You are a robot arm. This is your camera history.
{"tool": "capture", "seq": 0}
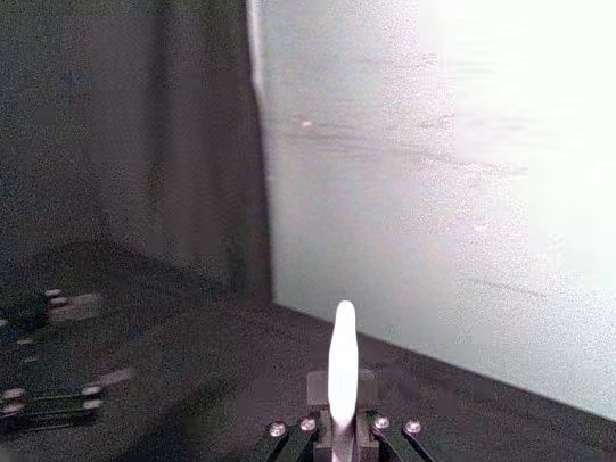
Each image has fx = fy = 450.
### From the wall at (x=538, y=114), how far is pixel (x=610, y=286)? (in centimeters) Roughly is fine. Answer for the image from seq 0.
27

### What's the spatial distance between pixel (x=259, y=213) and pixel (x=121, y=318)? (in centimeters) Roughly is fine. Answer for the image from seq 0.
39

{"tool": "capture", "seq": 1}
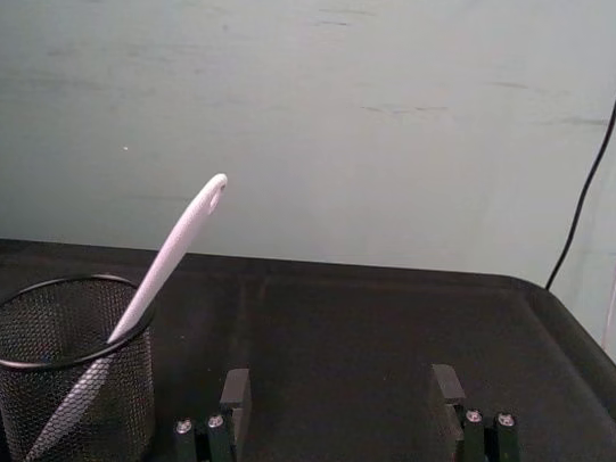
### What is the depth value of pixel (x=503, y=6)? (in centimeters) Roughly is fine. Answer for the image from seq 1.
69

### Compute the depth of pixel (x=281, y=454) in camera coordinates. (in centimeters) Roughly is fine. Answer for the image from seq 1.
30

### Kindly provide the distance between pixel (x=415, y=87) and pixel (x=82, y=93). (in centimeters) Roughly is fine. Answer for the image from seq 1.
57

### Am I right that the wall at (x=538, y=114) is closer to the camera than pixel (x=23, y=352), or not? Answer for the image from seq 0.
no

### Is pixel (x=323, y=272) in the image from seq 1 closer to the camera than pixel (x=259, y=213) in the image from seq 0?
yes

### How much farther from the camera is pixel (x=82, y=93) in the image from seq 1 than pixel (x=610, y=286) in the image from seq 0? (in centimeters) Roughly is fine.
12

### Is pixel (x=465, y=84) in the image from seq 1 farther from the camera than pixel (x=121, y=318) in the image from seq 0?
yes

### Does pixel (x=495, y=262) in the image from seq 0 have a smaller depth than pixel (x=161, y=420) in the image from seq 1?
no

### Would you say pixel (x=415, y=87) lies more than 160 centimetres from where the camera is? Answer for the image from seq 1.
no

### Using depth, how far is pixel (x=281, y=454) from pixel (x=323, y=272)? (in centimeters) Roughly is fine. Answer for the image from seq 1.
23

